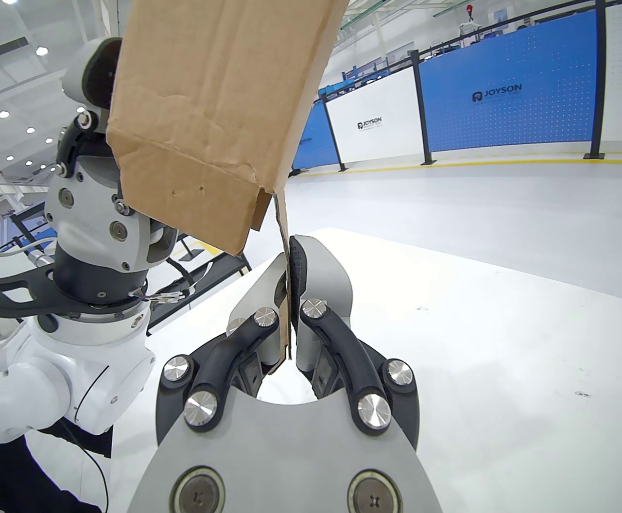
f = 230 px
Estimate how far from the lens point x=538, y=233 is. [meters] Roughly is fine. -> 1.21 m, roughly.
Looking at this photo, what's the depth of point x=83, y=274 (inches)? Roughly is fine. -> Around 6 in.
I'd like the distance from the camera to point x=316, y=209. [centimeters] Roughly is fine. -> 266 cm or so.
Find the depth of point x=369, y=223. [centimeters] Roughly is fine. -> The camera is 196 cm from point x=369, y=223.
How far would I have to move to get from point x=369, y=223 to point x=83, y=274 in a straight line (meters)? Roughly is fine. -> My estimate is 1.98 m.
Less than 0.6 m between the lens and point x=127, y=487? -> yes
